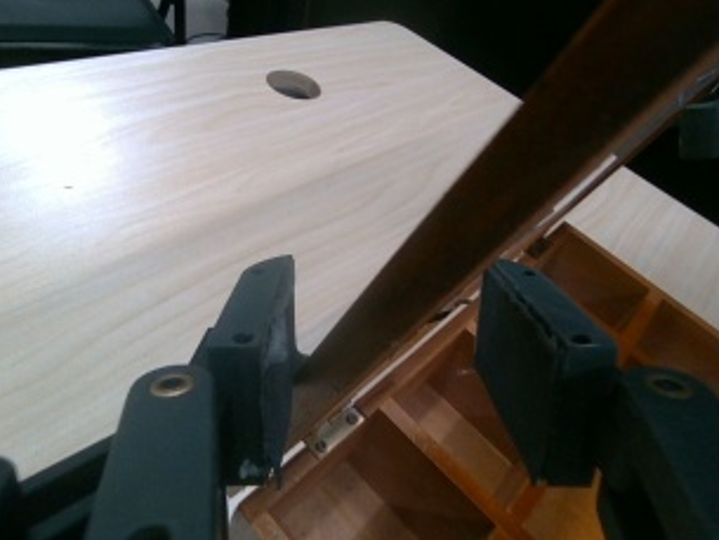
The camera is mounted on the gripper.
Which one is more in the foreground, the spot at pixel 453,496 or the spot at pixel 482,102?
The spot at pixel 453,496.
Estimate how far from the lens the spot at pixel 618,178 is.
51.9cm.
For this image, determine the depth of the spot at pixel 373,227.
34.6cm.
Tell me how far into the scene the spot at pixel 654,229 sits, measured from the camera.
46.6cm.
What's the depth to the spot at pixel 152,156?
32.5cm.
